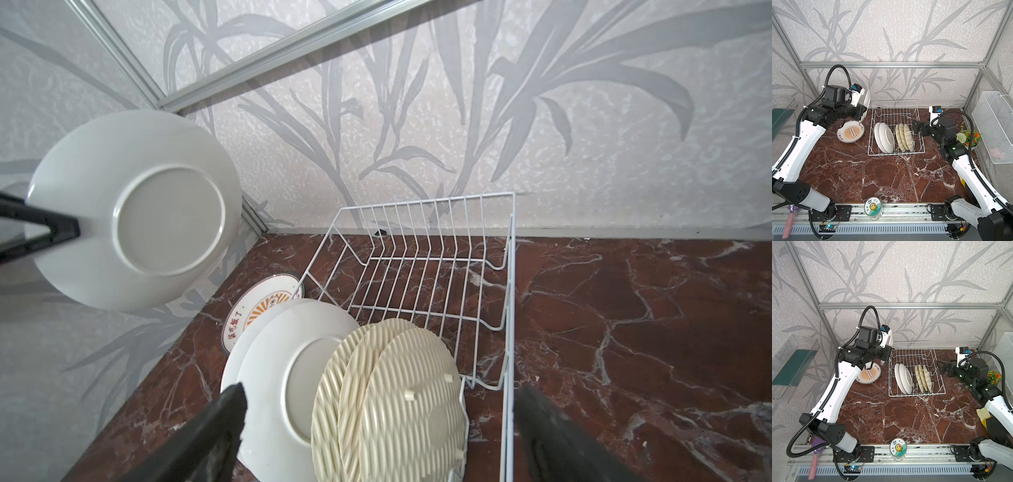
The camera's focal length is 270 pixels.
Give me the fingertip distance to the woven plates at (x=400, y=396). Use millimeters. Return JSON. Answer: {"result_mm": 182}
